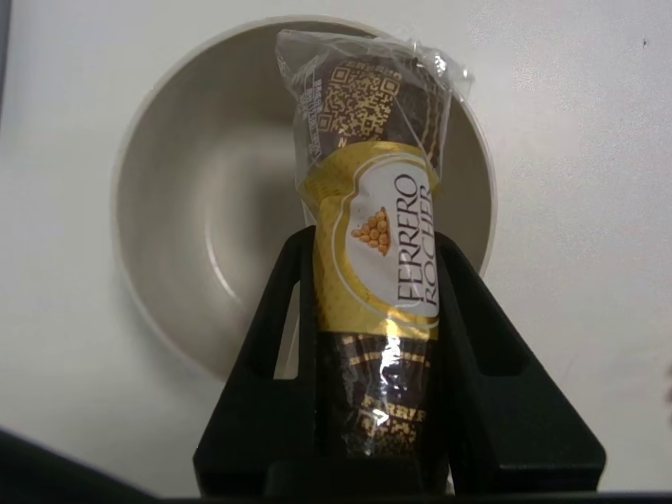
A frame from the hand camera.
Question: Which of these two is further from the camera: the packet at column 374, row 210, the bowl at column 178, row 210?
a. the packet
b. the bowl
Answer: b. the bowl

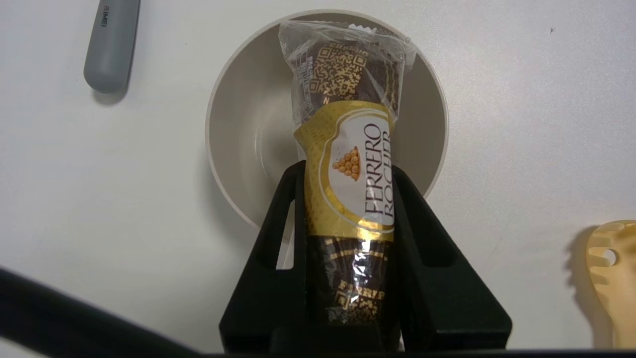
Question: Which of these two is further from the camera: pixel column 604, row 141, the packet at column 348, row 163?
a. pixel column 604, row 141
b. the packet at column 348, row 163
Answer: a. pixel column 604, row 141

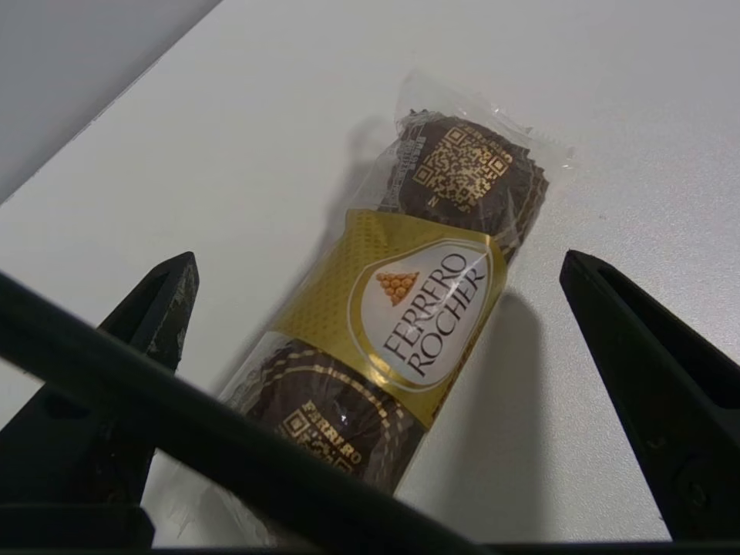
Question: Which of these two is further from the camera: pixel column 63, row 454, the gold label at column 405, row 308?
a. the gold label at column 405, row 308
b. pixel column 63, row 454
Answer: a. the gold label at column 405, row 308

